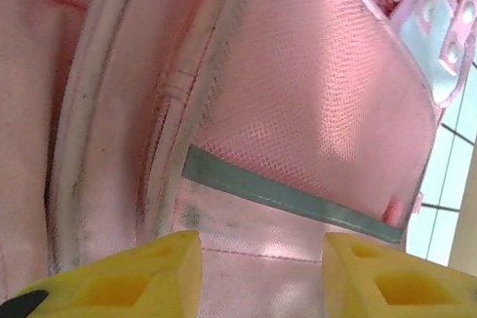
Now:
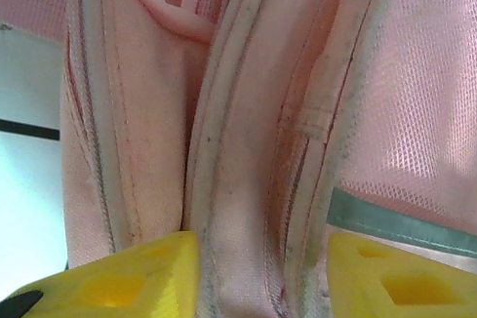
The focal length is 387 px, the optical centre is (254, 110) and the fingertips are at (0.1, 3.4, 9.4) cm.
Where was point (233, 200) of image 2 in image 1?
[105, 158]
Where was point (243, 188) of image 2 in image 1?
[116, 147]
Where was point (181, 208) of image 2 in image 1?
[46, 160]
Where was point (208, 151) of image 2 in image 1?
[83, 107]
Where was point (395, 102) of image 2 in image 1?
[261, 74]
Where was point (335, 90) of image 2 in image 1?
[196, 55]
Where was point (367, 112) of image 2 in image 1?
[230, 79]
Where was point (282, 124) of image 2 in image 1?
[158, 90]
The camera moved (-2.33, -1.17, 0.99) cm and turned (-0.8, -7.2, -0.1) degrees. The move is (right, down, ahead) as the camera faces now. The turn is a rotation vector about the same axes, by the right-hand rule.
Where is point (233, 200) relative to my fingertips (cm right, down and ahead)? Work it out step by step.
Same point in image 1: (105, 158)
Lens distortion: small
Corrected for the turn = (105, 158) rotated by (0.8, 7.2, 0.1) degrees = (159, 151)
Parallax in x = 159 - 233 = -74 px
Pixels from centre = 159 - 254 = -95 px
Depth = (focal length · move right - pixels from centre · move ahead) / parallax = (387 · (-2.33) - (-95) · 0.99) / (-74) = (-901.71 - (-94.05)) / (-74) = -807.66 / (-74) = 10.9 cm
Right of the camera = (x - centre x) · depth / focal length = (233 - 254) · 10.9 / 387 = -0.6 cm
Down from the camera = (y - centre y) · depth / focal length = (200 - 110) · 10.9 / 387 = 2.5 cm
Offset = (right, down, depth) - fingertips = (-0.6, 2.5, 10.9) - (0.1, 3.4, 9.4) = (-0.7, -0.9, 1.5) cm
Would closing now pinch that exact spot? no
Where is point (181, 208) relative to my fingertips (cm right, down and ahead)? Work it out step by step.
Same point in image 1: (46, 160)
Lens distortion: small
Corrected for the turn = (46, 160) rotated by (0.8, 7.2, 0.1) degrees = (105, 152)
Parallax in x = 105 - 181 = -76 px
Pixels from centre = 105 - 254 = -149 px
Depth = (focal length · move right - pixels from centre · move ahead) / parallax = (387 · (-2.33) - (-149) · 0.99) / (-76) = (-901.71 - (-147.51)) / (-76) = -754.2 / (-76) = 9.9 cm
Right of the camera = (x - centre x) · depth / focal length = (181 - 254) · 9.9 / 387 = -1.9 cm
Down from the camera = (y - centre y) · depth / focal length = (208 - 110) · 9.9 / 387 = 2.5 cm
Offset = (right, down, depth) - fingertips = (-1.9, 2.5, 9.9) - (0.1, 3.4, 9.4) = (-2.0, -0.9, 0.5) cm
Would closing now pinch that exact spot? maybe
